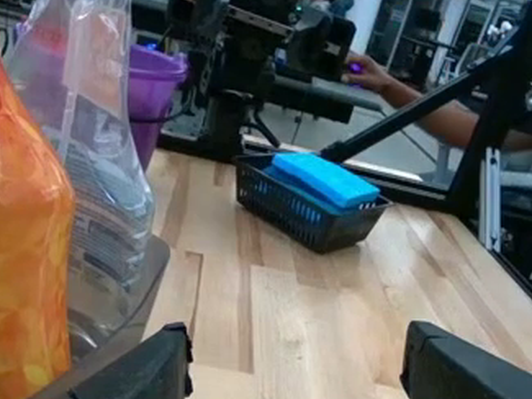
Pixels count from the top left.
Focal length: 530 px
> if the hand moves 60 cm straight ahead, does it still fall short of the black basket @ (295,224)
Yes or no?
no
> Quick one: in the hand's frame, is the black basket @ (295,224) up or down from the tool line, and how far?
down: 10.6 cm
